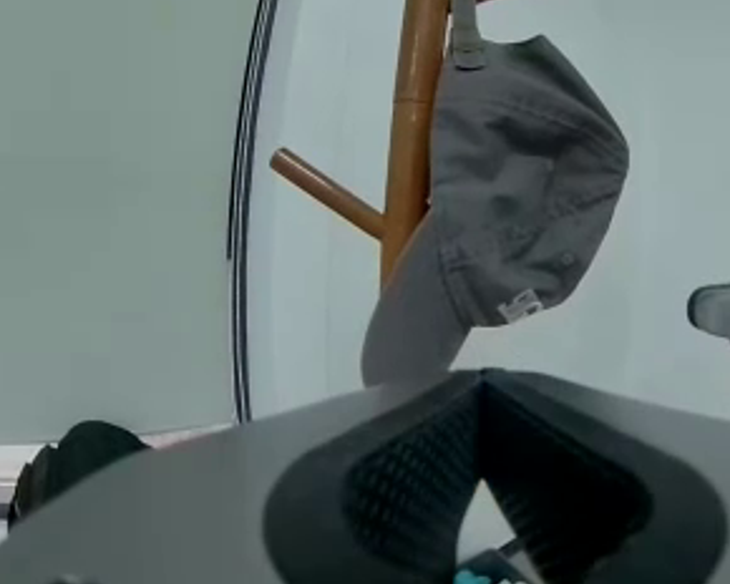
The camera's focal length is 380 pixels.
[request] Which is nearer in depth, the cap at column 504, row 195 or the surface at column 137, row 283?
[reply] the cap at column 504, row 195
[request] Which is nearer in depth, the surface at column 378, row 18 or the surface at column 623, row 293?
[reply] the surface at column 378, row 18
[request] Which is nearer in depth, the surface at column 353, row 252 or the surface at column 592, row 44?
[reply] the surface at column 353, row 252
